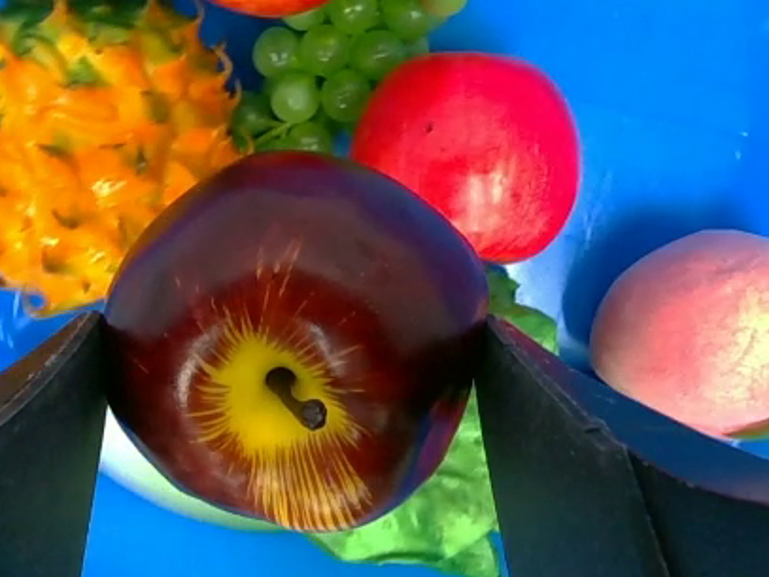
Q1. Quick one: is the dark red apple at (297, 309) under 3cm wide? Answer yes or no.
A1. no

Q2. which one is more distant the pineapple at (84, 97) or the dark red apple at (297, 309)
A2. the pineapple

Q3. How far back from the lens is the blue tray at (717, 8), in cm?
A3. around 28.5cm

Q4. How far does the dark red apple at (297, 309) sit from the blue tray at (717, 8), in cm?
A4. around 25.3cm

